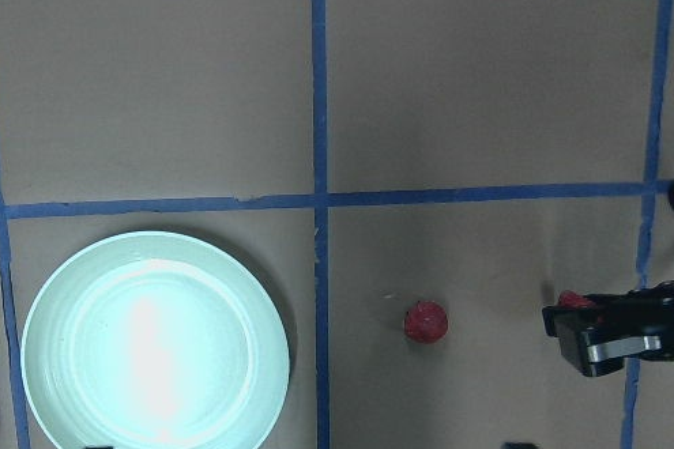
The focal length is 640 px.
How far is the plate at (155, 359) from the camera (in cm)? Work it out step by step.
Actual size ~ 19.7 cm
Edges: (37, 295), (273, 424)
Apparent size = sqrt((273 - 37)**2 + (424 - 295)**2) = 269 px
Distance = focal length * actual size / apparent size = 640 * 19.7 / 269 = 46.9 cm
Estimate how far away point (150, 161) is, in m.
0.46
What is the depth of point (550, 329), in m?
0.45
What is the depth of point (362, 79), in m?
0.45
